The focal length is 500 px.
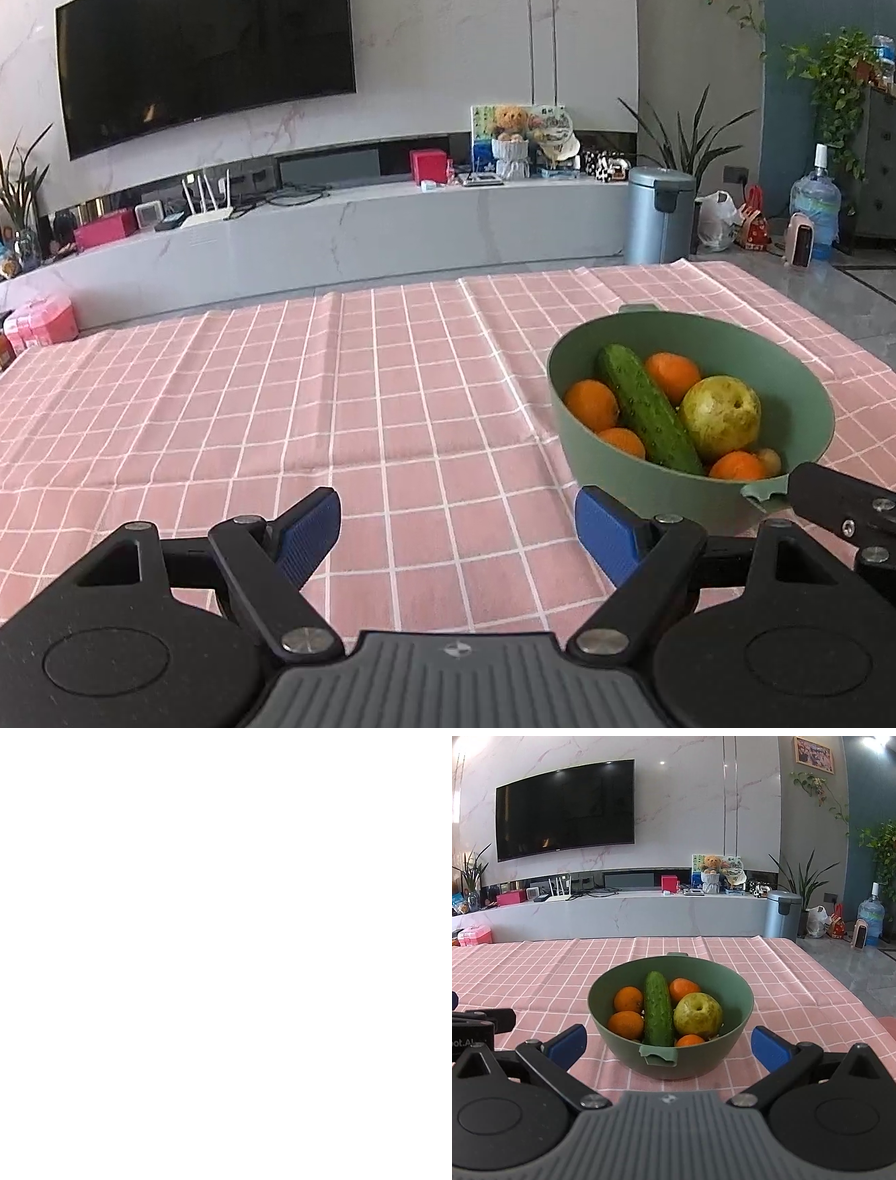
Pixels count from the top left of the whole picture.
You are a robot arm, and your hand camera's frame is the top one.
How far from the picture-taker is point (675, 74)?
1.80 m

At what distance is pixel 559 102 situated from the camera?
1.82m

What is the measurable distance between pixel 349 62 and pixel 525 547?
1.79 m

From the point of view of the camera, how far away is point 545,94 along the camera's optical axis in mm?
1801

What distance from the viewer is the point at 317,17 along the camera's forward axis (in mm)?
1439

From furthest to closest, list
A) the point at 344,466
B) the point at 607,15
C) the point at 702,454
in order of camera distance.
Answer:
1. the point at 607,15
2. the point at 344,466
3. the point at 702,454

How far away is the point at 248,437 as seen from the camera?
15.48 inches

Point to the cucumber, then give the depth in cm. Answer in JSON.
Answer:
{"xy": [647, 408], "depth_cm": 31.5}

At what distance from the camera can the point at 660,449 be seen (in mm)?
295

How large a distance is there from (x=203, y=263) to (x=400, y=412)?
5.163 ft

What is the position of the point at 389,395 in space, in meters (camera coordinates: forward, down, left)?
(0.436, 0.027, 0.052)

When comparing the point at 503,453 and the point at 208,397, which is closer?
the point at 503,453

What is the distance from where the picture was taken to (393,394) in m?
0.44

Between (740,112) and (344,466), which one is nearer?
(344,466)

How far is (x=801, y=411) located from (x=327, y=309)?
51.5 cm

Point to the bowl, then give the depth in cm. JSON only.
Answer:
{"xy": [811, 411], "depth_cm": 27.2}

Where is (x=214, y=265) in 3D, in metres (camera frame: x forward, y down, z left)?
(1.675, -0.365, 0.857)

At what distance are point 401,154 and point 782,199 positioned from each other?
77.75 inches

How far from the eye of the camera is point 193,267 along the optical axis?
65.43 inches
